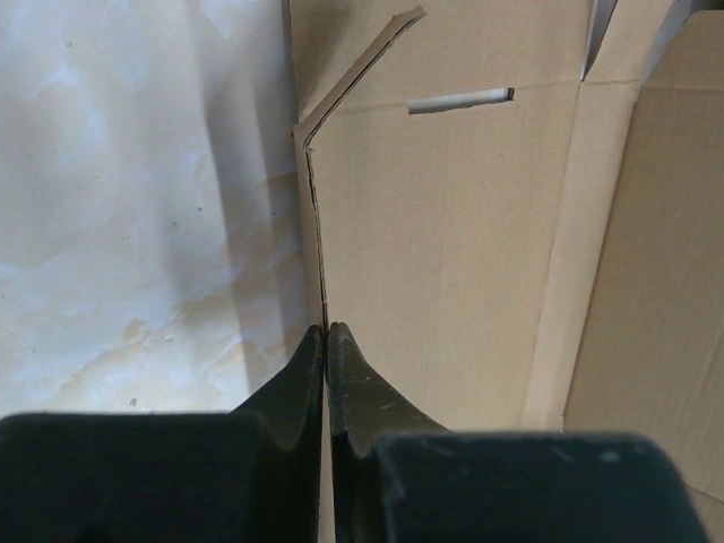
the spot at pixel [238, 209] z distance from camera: 145 mm
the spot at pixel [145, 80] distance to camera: 118 mm
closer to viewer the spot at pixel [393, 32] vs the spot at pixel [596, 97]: the spot at pixel [393, 32]
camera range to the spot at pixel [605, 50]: 199 mm
